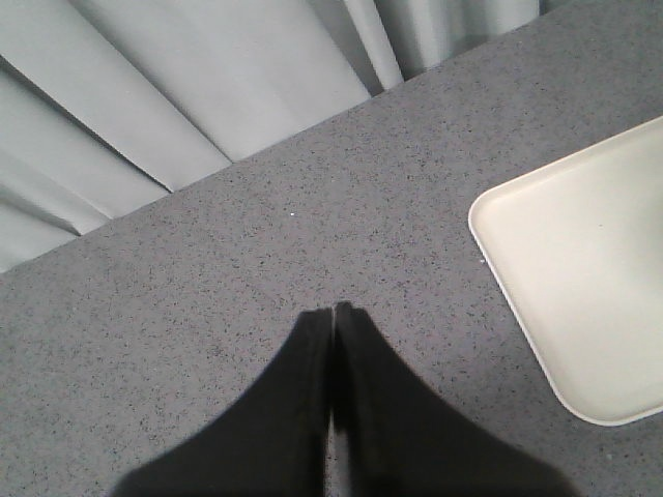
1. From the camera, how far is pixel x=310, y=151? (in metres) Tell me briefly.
I'd say 0.597 m.
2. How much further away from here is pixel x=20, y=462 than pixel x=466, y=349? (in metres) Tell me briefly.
Something like 0.101 m.
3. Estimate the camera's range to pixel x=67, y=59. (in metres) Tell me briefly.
The camera is 0.465 m from pixel x=67, y=59.
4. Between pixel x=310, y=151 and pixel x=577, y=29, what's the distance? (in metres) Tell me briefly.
It's about 0.315 m.
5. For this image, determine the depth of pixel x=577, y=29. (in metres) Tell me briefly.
Roughly 0.548 m.
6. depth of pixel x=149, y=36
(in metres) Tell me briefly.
That's 0.497 m.
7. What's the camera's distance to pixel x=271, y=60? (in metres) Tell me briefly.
Somewhere near 0.534 m.
